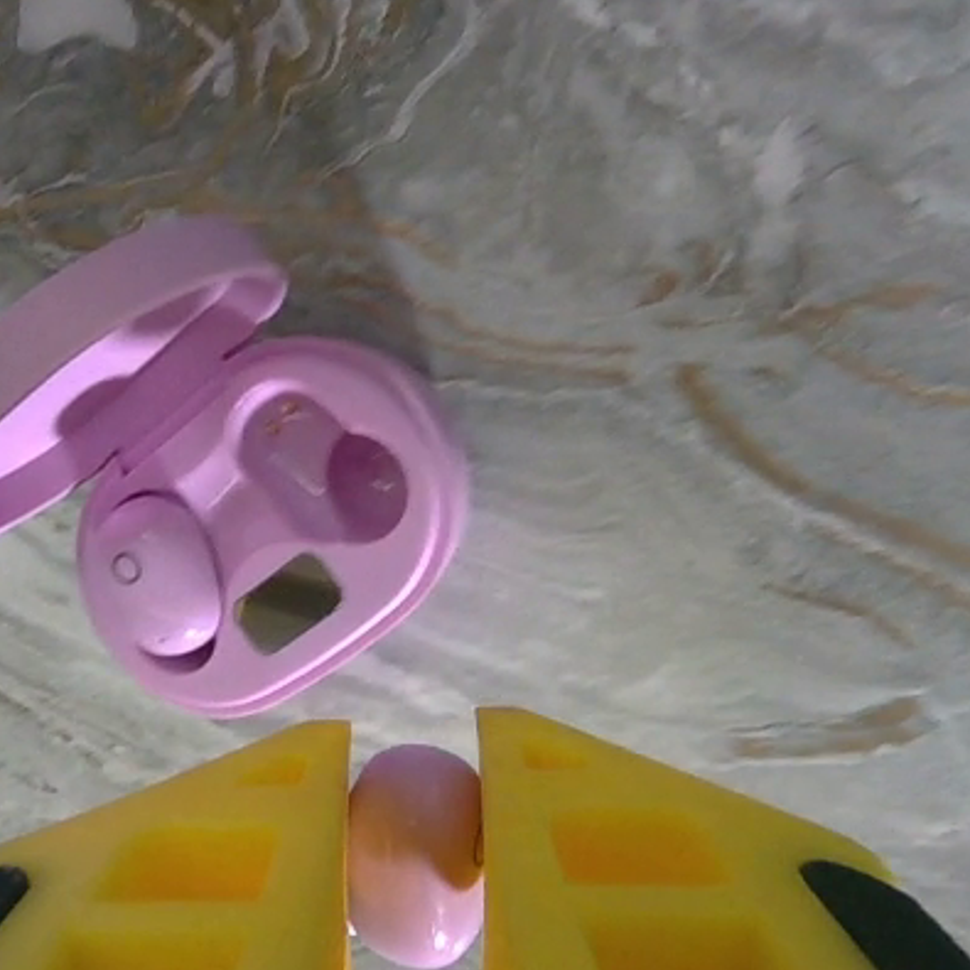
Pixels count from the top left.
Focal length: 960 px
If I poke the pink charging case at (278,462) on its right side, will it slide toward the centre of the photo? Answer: no
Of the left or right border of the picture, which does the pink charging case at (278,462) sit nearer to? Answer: left
